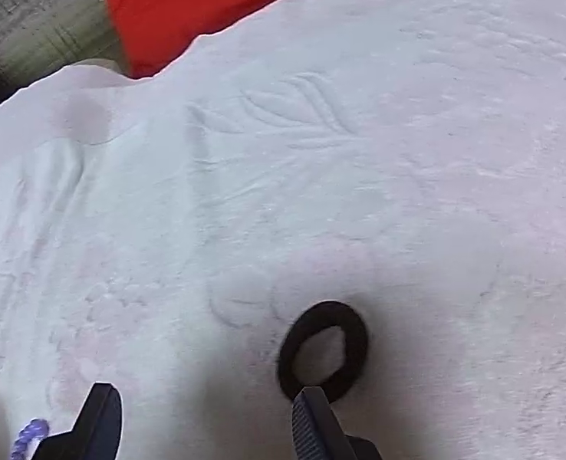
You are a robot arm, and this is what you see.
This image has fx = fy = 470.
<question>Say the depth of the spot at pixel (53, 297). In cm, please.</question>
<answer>35.0cm</answer>
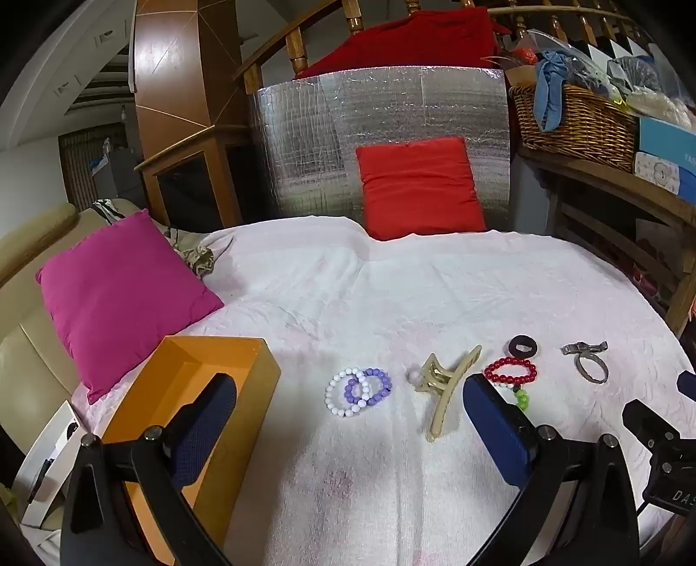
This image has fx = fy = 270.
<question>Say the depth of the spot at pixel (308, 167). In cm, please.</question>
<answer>97.8cm</answer>
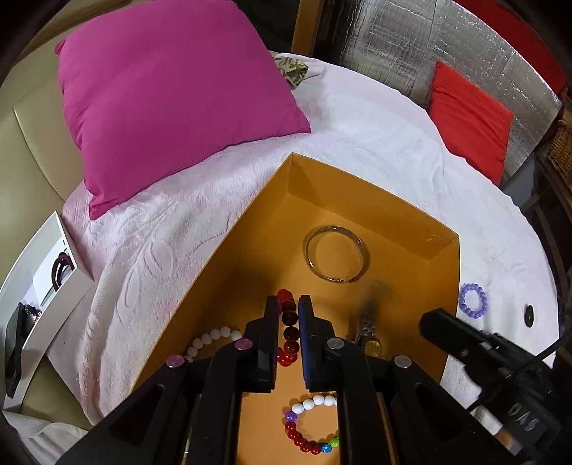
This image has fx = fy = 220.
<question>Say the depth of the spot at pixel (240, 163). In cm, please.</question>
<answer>29.3cm</answer>
